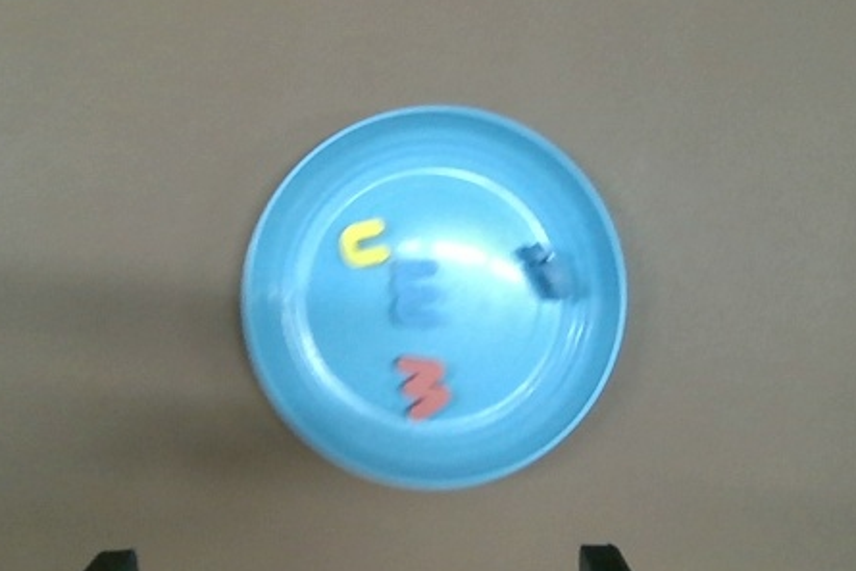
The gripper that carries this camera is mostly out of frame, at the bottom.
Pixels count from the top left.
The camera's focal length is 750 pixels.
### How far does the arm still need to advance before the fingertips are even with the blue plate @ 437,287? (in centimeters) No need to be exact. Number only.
25

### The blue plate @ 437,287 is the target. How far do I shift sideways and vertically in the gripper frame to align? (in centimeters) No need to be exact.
3 right, then 3 up

